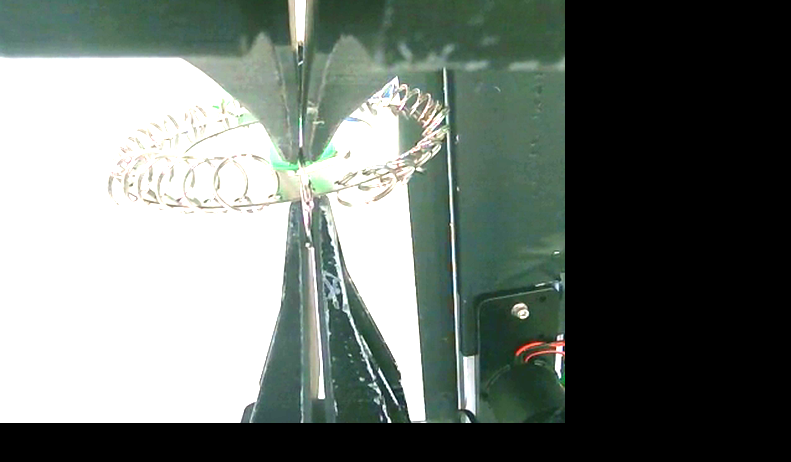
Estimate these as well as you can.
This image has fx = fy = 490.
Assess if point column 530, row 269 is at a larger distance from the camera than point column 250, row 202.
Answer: yes
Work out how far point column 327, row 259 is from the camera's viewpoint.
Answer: ~5.9 in
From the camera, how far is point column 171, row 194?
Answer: ~6.8 in
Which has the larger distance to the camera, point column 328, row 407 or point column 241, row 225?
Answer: point column 241, row 225
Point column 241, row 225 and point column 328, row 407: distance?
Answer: ~9.9 in
